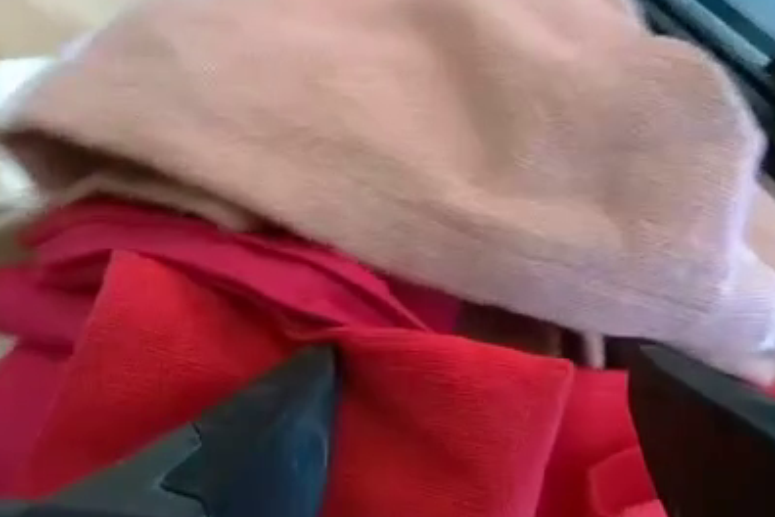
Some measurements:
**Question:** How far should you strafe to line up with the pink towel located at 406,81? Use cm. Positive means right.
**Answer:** -1.5

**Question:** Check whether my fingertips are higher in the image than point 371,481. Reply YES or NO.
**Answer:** YES

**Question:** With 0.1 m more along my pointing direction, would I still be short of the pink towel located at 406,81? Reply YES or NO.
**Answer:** NO

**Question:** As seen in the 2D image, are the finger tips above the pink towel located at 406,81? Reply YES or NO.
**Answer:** NO

